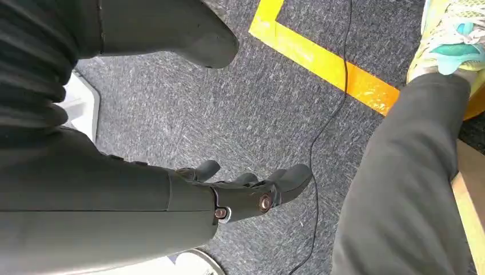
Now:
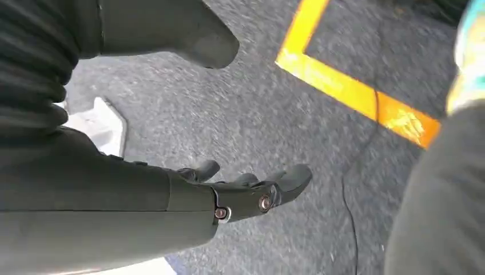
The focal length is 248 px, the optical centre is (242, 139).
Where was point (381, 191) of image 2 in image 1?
[347, 160]
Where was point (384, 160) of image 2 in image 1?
[351, 129]
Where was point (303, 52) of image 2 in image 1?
[276, 20]
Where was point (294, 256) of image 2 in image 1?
[266, 224]
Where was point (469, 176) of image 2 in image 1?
[415, 139]
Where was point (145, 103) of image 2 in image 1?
[117, 74]
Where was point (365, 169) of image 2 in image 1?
[333, 139]
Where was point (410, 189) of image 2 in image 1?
[365, 153]
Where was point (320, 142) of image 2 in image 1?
[291, 113]
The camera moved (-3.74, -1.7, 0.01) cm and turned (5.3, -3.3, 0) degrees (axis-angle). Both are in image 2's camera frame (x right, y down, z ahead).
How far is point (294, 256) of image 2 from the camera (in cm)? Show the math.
In image 1: (266, 224)
Lens distortion: small
Corrected for the turn = (266, 224) rotated by (-5.3, 3.3, 0) degrees = (282, 251)
Parallax in x = 282 − 294 = -12 px
Pixels from centre = 282 − 242 = 40 px
Depth = (focal length × move right − pixels from centre × move ahead) / parallax = (248 × (-3.74) − 40 × 0.01) / (-12) = (-927.52 − 0.4) / (-12) = -927.92 / (-12) = 77.3 cm
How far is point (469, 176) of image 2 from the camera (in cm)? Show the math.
In image 1: (415, 139)
Lens distortion: small
Corrected for the turn = (415, 139) rotated by (-5.3, 3.3, 0) degrees = (438, 163)
Parallax in x = 438 − 469 = -31 px
Pixels from centre = 438 − 242 = 196 px
Depth = (focal length × move right − pixels from centre × move ahead) / parallax = (248 × (-3.74) − 196 × 0.01) / (-31) = (-927.52 − 1.96) / (-31) = -929.48 / (-31) = 30.0 cm
